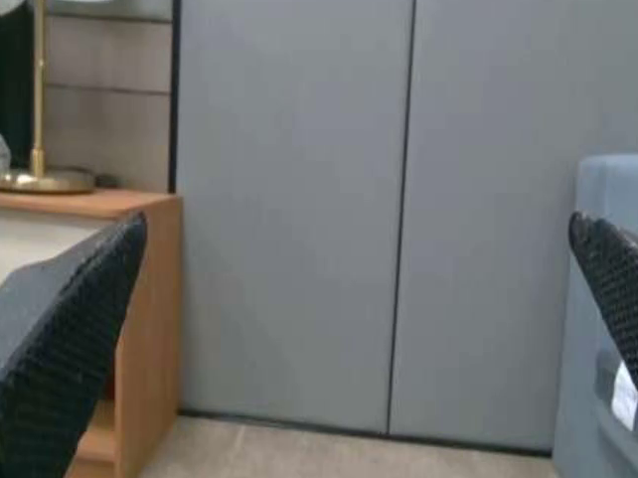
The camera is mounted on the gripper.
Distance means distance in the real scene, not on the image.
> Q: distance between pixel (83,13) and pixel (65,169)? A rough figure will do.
12 inches
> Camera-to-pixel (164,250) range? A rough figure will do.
45 inches
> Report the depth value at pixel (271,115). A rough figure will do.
47 inches
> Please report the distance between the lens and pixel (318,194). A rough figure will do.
48 inches
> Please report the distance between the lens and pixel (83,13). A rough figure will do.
47 inches
